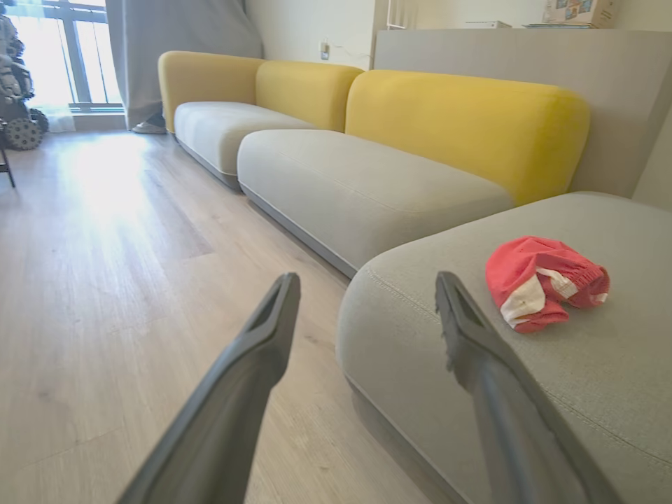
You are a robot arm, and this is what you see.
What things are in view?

Sofa, crumpled cloth, curtain, window, wheeled object, gripper fingers

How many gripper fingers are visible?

Two fingers

The spot at pixel 34,57 and the wheeled machine at pixel 1,85: distance, in centimeters? Leave out the unit.

54

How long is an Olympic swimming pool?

50 metres

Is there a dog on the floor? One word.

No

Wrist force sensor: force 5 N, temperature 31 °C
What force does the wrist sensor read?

The wrist sensor reads a force of 5 N.

Next: the spot at pixel 12,374 or the spot at pixel 157,160, which is closer to the camera?

spot at pixel 12,374

